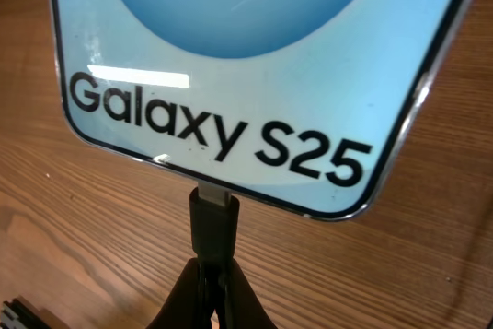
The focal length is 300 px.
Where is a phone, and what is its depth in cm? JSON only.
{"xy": [256, 93], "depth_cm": 5.3}
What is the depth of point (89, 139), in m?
0.073
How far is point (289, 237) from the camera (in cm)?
28.0
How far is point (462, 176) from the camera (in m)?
0.225
